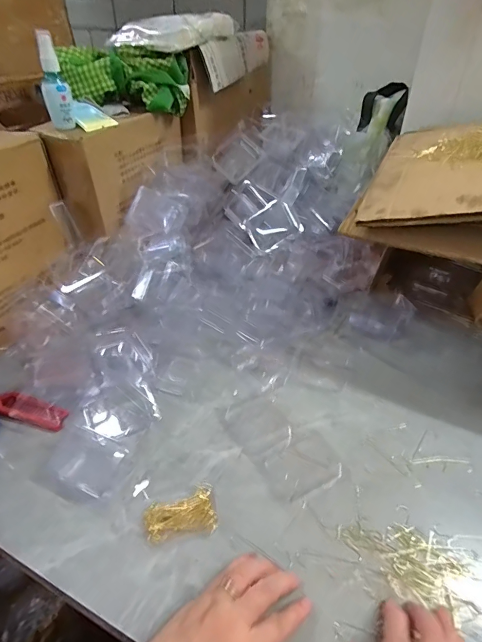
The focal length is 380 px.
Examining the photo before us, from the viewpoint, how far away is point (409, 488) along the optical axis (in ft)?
1.409

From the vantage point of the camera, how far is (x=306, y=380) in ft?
1.820

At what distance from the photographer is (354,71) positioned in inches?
35.06

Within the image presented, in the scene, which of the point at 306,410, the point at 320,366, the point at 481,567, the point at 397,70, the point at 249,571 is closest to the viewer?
the point at 249,571

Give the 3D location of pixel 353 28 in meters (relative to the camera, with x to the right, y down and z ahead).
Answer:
(0.251, -0.652, 0.851)

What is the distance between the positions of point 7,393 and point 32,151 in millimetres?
348

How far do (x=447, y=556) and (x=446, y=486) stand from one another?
3.09 inches

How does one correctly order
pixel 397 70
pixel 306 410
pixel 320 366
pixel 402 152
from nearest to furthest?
pixel 306 410 → pixel 320 366 → pixel 402 152 → pixel 397 70

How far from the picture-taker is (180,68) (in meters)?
0.686

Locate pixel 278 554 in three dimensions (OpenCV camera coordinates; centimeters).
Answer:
(3.7, 22.9, 37.5)

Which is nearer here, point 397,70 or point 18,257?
point 18,257

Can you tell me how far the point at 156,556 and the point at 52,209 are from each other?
19.92 inches

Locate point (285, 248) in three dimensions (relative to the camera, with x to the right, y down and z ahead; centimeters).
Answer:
(7.9, -13.1, 68.8)

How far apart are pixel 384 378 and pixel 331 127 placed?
59.5cm

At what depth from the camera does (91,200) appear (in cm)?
62.1

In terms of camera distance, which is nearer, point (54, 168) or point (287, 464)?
point (287, 464)

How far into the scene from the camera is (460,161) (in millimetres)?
552

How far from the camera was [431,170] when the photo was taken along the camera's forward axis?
1.834ft

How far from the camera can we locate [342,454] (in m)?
0.460

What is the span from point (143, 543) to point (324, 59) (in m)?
1.036

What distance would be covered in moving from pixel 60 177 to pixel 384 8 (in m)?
0.760

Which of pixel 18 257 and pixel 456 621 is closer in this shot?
pixel 456 621

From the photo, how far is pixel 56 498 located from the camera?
1.378 feet
